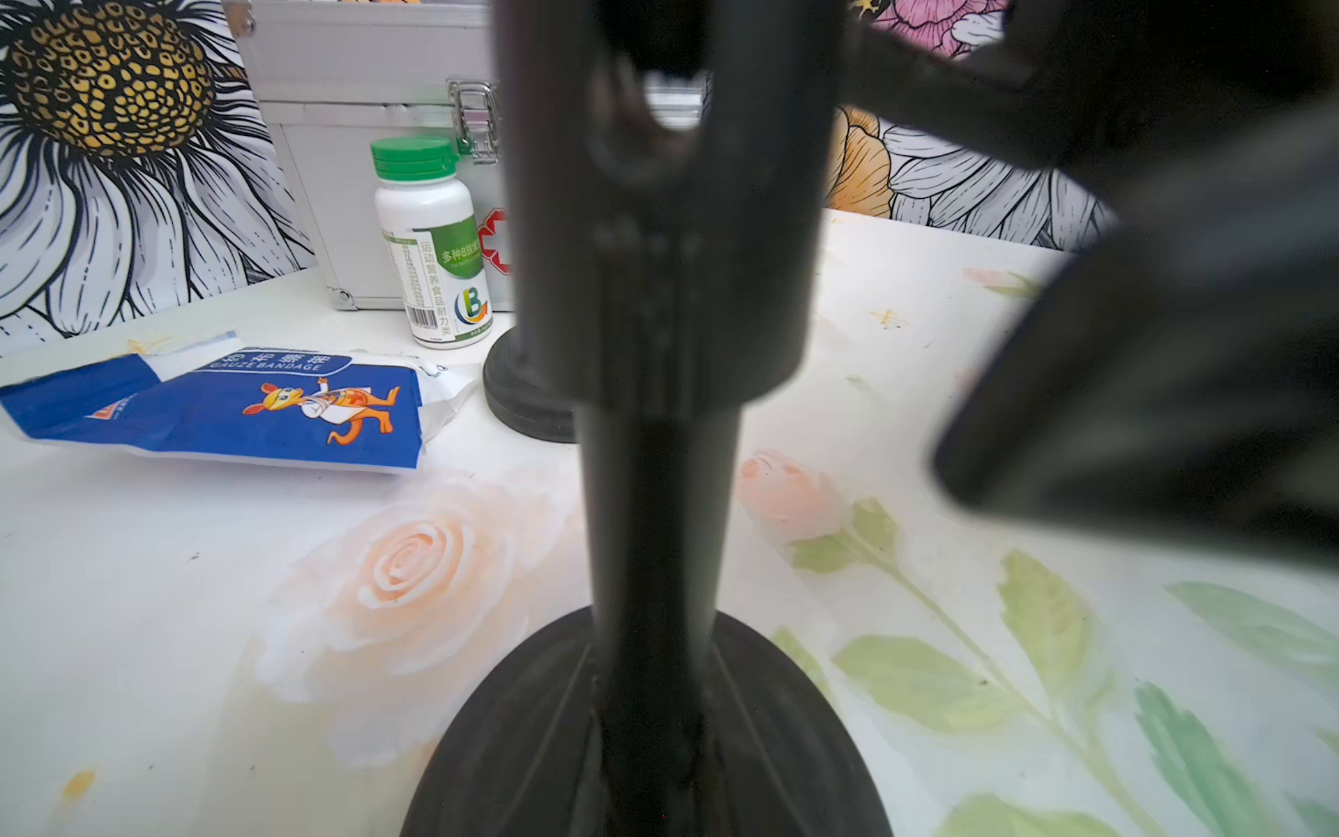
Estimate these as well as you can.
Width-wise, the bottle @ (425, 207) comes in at 0.05 metres.
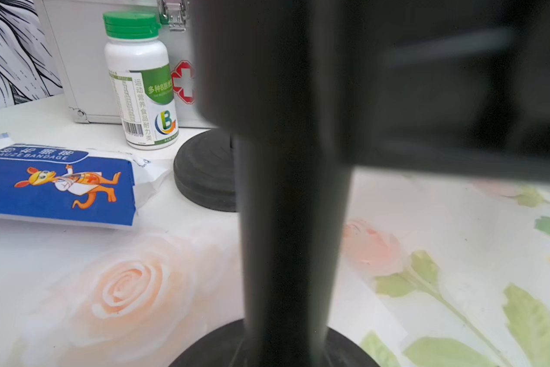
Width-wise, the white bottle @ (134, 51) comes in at 0.05 metres.
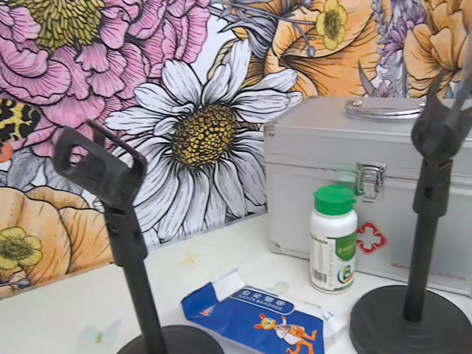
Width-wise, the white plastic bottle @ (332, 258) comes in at 0.05 metres.
